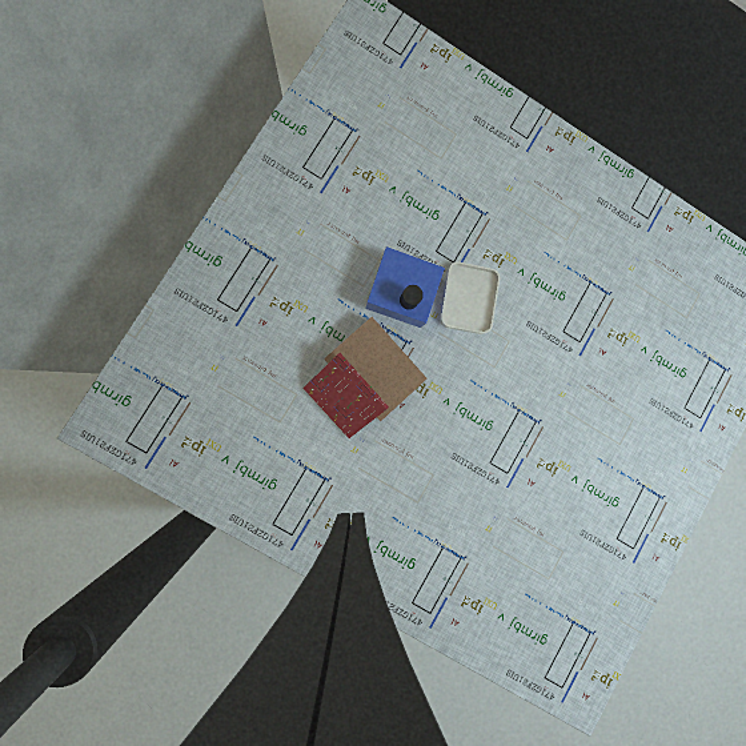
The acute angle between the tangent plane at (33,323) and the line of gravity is 0 deg.
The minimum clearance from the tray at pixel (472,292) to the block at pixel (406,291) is 1.4 centimetres.
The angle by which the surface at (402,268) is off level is 0 deg.
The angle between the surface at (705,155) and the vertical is 0 deg.
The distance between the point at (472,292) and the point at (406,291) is 13.2 centimetres.
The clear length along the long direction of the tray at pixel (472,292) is 9.3 centimetres.
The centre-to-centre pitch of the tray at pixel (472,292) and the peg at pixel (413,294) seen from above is 9.9 centimetres.
